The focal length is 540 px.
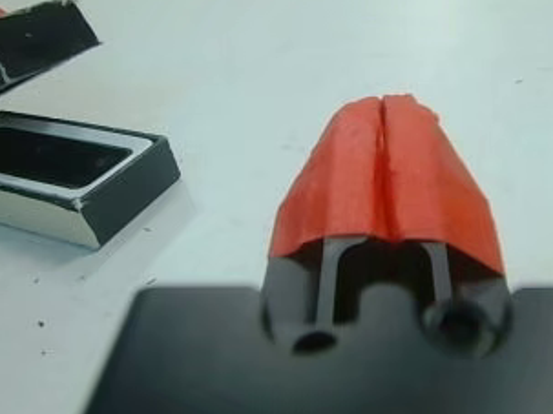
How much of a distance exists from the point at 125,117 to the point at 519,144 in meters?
0.208

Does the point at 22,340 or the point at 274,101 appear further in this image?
the point at 274,101

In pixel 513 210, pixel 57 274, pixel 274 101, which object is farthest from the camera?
pixel 274 101

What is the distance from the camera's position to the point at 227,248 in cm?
20.5

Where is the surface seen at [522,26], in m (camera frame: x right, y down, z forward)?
(0.153, -0.113, 0.314)

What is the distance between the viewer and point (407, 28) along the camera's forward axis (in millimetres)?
344

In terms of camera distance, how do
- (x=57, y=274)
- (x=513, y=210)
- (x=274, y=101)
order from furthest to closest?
(x=274, y=101) → (x=57, y=274) → (x=513, y=210)

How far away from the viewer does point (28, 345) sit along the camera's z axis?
190mm

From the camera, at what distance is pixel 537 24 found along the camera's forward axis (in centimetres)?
31.2

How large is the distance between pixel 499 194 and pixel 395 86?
108 millimetres

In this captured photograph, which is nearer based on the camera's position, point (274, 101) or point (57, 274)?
point (57, 274)

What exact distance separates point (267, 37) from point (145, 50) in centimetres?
8.7

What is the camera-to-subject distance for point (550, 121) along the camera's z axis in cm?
22.4

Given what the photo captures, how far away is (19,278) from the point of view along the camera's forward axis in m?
0.218

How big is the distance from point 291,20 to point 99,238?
0.241m

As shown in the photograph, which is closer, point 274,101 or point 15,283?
point 15,283

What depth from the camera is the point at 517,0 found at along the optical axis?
13.72 inches

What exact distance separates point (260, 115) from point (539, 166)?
0.469 ft

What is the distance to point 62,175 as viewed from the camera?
0.229m

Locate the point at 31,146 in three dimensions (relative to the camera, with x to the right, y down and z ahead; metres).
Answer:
(-0.103, -0.027, 0.256)

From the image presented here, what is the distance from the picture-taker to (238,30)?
1.308 feet

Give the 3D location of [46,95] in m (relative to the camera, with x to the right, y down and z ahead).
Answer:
(-0.139, -0.069, 0.361)
